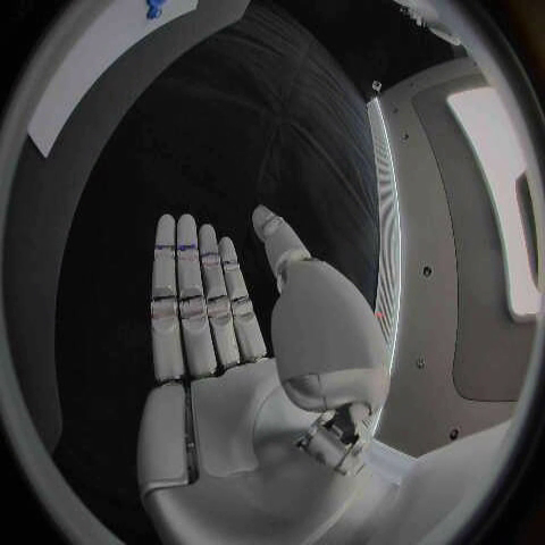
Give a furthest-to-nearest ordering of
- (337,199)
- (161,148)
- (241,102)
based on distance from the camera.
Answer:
(337,199)
(241,102)
(161,148)

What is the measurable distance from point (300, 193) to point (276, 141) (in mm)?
262

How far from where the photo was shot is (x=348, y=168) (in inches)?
39.91

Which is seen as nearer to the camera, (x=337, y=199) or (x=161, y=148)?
(x=161, y=148)

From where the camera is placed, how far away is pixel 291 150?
743 mm

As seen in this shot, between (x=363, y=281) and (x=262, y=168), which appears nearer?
(x=262, y=168)

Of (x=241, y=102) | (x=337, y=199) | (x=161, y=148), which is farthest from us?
(x=337, y=199)

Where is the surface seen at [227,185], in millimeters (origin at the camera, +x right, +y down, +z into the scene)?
(-162, -276, 564)

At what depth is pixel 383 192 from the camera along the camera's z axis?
4.071 feet

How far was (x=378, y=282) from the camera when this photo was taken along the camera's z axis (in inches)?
41.62

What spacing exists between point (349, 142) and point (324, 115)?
0.323 metres

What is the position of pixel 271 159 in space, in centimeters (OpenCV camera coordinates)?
(1.8, -44.1, 67.6)

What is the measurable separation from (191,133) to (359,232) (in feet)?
3.679

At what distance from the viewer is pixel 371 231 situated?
3.571ft

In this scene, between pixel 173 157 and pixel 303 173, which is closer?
pixel 173 157

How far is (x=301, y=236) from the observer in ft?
2.368

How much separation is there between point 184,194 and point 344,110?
1750mm

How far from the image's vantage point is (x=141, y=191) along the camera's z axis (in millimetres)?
397

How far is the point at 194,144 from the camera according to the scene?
0.499 m

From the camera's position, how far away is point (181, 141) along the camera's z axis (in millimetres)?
470

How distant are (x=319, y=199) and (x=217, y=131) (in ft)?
1.987

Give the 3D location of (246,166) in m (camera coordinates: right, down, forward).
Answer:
(-0.093, -0.371, 0.610)

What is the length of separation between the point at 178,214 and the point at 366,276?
1.158 m
